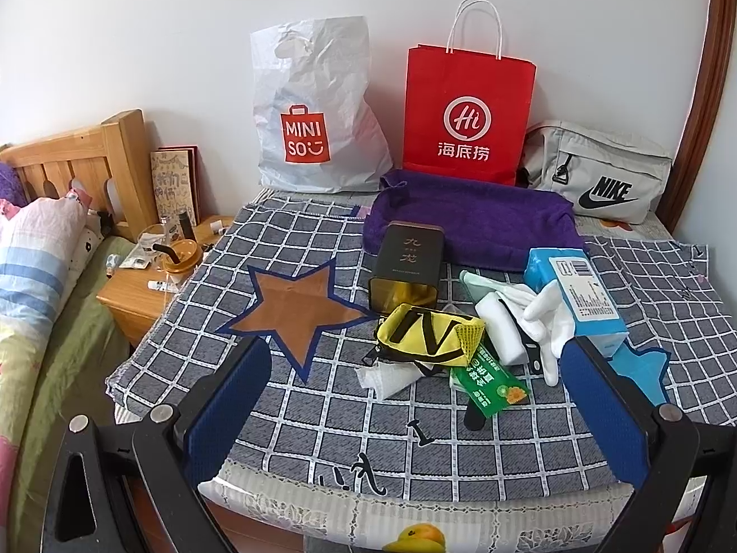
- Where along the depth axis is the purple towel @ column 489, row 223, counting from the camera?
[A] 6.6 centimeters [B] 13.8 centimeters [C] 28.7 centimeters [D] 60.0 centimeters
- [D] 60.0 centimeters
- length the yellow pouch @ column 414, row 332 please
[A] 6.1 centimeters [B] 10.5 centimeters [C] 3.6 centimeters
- [B] 10.5 centimeters
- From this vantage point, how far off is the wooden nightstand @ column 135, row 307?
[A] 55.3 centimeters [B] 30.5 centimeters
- [A] 55.3 centimeters
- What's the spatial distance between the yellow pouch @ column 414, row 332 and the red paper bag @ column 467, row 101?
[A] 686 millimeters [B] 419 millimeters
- [B] 419 millimeters
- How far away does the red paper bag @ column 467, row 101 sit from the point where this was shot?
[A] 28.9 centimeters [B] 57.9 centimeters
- [B] 57.9 centimeters
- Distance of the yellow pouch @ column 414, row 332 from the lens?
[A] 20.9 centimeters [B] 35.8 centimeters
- [B] 35.8 centimeters
